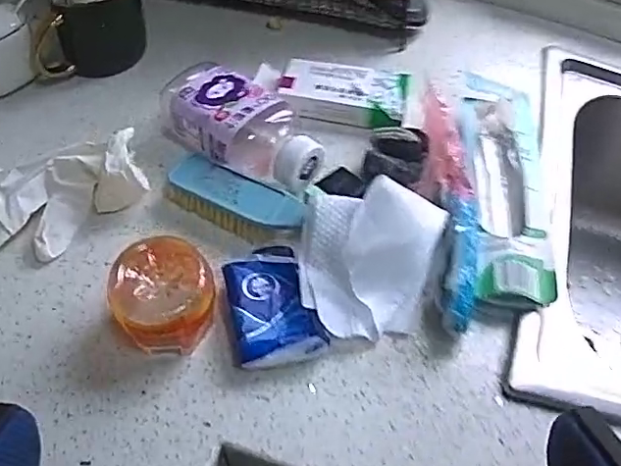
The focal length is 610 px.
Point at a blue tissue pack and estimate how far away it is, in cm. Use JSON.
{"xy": [269, 310], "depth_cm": 37.7}
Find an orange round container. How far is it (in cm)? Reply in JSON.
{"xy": [162, 294], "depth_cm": 34.5}
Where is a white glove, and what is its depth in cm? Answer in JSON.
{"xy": [45, 196], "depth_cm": 44.1}
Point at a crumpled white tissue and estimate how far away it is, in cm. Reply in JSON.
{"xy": [378, 249], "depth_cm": 37.5}
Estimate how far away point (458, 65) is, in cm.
57.7
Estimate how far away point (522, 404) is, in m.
0.352
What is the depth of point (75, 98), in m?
0.541
